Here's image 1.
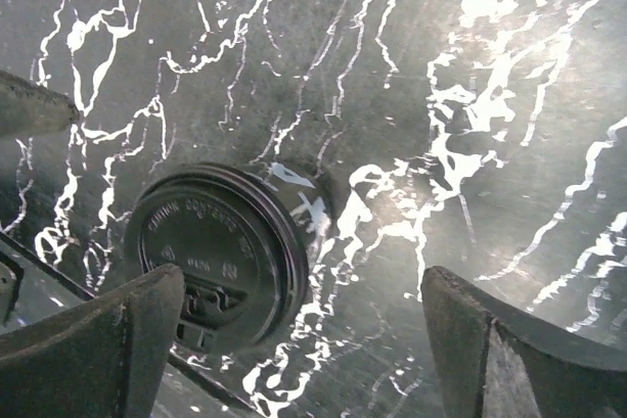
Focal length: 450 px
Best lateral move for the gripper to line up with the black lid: left.
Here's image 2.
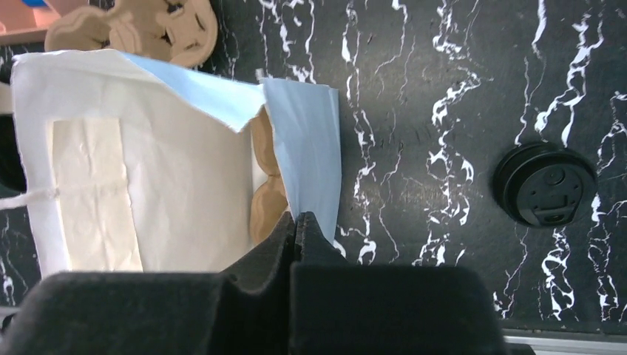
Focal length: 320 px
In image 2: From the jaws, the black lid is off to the right as seen in the photo.
